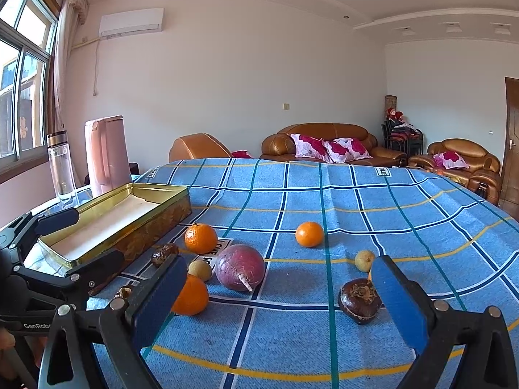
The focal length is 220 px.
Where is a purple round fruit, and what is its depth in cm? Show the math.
Location: (240, 268)
Edge pixels: (217, 262), (264, 273)
Size in pixels = sqrt((264 - 217)^2 + (273 - 262)^2) = 48 px
Real size: about 4.9 cm
Depth = focal length * real size / size in pixels = 220 * 4.9 / 48 = 22.5 cm
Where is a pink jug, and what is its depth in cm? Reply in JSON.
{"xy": [107, 159], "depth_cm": 45.4}
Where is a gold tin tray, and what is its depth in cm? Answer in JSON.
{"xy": [137, 236], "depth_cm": 27.1}
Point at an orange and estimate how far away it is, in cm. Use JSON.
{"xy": [200, 236], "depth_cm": 27.7}
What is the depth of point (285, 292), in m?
0.22
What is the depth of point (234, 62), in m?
2.44
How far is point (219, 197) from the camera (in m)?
0.48
